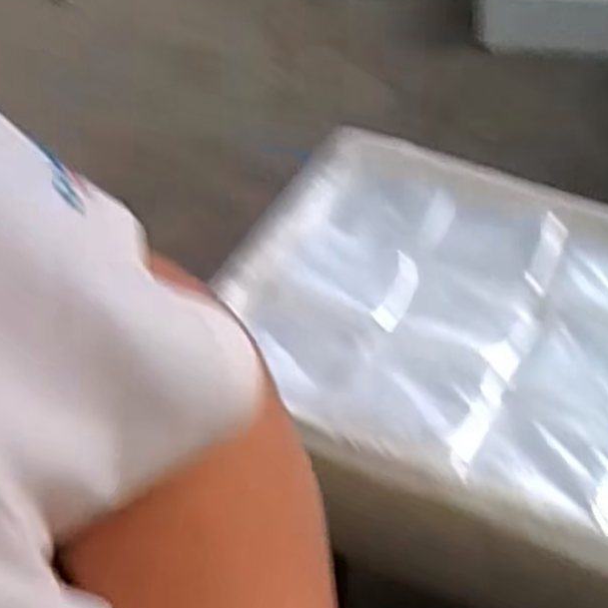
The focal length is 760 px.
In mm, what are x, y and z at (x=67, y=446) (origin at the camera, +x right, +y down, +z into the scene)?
(-60, 38, 207)

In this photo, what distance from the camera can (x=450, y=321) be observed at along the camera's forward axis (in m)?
0.486

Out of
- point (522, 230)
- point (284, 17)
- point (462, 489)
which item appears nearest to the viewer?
point (462, 489)

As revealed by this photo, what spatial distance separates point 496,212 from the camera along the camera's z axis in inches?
21.42

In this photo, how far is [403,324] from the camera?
49.2 cm

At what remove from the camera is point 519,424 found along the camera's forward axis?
425 millimetres

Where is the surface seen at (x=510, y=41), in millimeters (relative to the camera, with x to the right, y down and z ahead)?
(492, -605, 1828)

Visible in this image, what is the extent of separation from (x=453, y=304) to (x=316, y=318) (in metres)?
0.090

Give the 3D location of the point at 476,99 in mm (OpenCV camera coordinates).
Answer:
(426, -486, 1882)

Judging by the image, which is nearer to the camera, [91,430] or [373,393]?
[91,430]

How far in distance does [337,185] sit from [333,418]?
20.9cm

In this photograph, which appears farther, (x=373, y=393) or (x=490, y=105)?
(x=490, y=105)

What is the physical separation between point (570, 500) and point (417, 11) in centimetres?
172.6

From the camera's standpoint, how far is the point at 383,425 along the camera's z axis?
42.6 cm

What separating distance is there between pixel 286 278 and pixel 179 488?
11.40 inches

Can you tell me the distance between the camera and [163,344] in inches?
8.59

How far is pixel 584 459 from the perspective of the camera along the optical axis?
0.405 m

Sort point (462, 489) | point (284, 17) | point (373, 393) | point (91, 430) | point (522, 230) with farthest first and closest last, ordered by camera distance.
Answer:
1. point (284, 17)
2. point (522, 230)
3. point (373, 393)
4. point (462, 489)
5. point (91, 430)

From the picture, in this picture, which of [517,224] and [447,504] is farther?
[517,224]

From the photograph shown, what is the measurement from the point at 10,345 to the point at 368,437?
0.877 ft

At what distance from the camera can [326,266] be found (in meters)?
0.528

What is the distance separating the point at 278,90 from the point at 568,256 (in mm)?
1288

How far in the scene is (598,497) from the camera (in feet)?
1.271
